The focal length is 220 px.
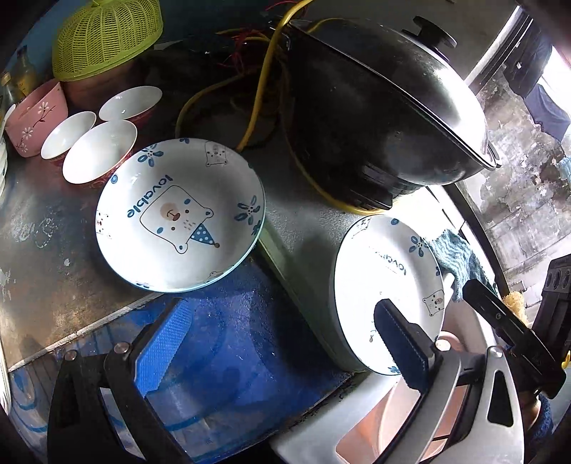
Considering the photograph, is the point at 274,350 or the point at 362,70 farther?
the point at 274,350

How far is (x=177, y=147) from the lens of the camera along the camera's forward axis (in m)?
0.23

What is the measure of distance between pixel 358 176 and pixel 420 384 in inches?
8.49

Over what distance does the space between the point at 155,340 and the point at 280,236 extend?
0.611 ft

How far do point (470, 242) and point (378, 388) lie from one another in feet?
1.25

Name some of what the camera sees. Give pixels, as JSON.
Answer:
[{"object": "pink bowl", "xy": [36, 118]}, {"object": "yellow cable", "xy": [260, 89]}, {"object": "metal table", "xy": [39, 257]}, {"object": "green mesh food cover", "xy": [105, 34]}]

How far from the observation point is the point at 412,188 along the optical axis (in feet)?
0.77

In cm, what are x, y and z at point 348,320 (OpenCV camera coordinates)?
(6.5, 8.6, 20.9)

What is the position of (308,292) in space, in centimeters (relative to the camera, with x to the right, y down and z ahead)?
(2.5, 5.9, 22.7)

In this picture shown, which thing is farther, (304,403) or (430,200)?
(430,200)

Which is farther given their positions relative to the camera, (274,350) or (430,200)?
(430,200)

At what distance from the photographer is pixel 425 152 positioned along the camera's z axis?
145 mm

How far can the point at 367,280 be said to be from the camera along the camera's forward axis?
9.37 inches

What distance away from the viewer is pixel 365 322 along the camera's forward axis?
21.7 cm

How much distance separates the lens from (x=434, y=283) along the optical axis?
0.808ft

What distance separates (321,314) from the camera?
0.722ft

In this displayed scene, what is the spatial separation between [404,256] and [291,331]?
18.0 cm

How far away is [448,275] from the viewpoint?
0.29 m
